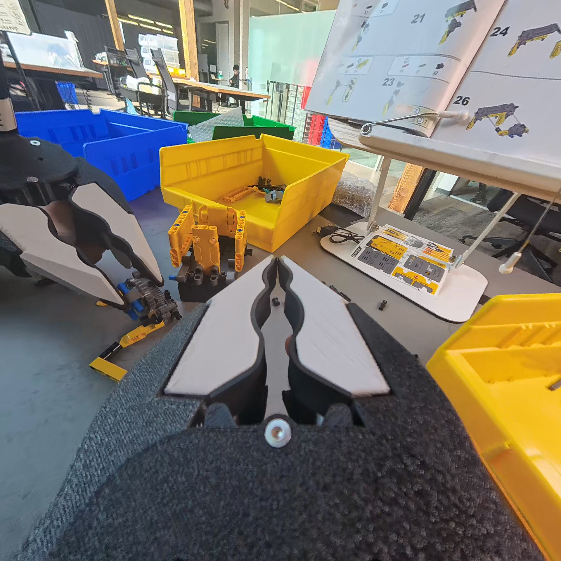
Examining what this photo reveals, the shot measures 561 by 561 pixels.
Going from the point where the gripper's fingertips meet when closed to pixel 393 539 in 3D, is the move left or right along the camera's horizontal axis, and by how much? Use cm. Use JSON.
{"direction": "right", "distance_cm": 1.8}

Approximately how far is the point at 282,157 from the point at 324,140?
481.0cm

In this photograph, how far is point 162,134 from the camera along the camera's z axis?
17.77 inches

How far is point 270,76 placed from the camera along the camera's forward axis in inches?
186.49

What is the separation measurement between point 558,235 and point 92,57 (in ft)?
25.222

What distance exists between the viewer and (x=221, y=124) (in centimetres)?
55.9

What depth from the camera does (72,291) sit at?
0.810ft

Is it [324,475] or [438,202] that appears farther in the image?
[438,202]

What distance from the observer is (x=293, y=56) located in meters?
4.275

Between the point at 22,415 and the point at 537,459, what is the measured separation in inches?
12.45

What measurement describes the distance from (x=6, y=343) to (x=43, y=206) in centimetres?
11.8

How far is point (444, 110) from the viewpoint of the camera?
0.243 meters

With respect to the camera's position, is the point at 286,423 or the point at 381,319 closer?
the point at 286,423

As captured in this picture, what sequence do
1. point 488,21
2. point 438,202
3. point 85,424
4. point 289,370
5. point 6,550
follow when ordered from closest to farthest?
point 289,370 → point 6,550 → point 85,424 → point 488,21 → point 438,202

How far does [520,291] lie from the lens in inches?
13.93

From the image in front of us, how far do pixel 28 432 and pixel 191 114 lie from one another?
2.591ft

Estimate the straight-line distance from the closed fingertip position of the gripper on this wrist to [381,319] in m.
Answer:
0.178

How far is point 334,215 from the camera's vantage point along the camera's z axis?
1.614ft

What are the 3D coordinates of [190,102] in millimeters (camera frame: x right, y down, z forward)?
(-1066, -2114, 2794)

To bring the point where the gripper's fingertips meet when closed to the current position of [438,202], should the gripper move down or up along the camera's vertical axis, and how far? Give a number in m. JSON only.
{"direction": "up", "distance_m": 0.940}

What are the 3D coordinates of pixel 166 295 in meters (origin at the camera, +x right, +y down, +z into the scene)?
(-0.106, 0.014, 0.220)

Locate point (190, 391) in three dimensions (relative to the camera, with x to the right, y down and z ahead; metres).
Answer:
(-0.024, 0.030, 0.064)

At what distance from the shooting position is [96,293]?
0.155 meters

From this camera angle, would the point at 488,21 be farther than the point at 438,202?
No

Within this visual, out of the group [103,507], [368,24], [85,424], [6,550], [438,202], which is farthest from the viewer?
[438,202]

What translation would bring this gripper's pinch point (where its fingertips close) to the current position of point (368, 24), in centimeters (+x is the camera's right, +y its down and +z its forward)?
(10.2, -28.5, 12.3)

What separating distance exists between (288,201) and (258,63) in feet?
20.707
